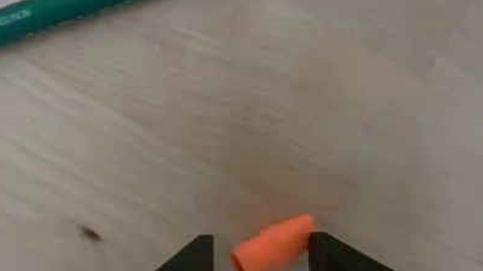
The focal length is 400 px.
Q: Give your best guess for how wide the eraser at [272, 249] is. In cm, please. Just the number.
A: 1.2
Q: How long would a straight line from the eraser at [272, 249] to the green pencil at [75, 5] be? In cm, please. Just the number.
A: 8.0
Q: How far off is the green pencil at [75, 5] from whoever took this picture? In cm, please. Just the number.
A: 9.8
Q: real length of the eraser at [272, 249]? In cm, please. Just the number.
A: 2.2
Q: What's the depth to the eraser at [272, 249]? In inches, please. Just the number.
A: 4.2
